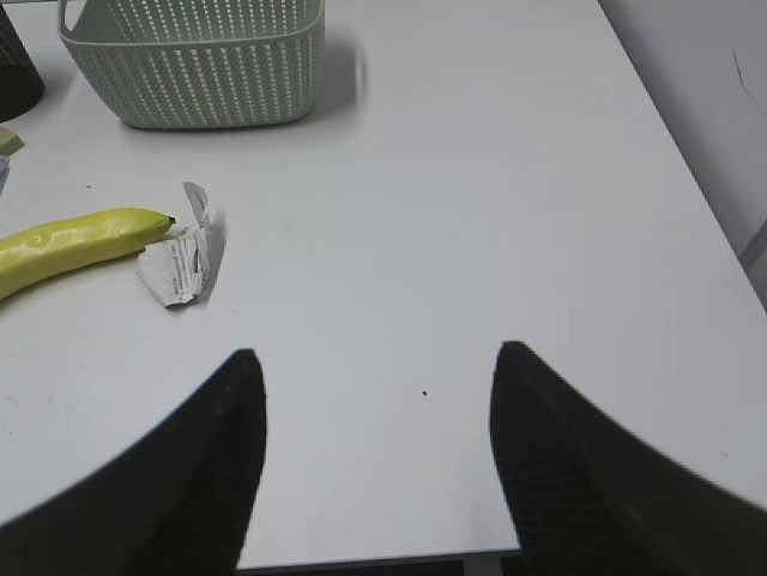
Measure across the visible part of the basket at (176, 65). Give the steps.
Actual size ≈ 19.0 cm
Opposite edges: (78, 64), (321, 64)
Size in pixels = 321 - 78 = 243 px
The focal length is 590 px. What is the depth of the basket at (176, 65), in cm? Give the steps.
Distance from the camera = focal length * actual size / size in pixels = 590 * 19.0 / 243 = 46.1 cm
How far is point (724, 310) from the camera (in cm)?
39.6
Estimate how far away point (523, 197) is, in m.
0.462
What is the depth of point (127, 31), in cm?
55.6
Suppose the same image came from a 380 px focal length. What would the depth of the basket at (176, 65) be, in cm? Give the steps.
Distance from the camera = focal length * actual size / size in pixels = 380 * 19.0 / 243 = 29.7 cm
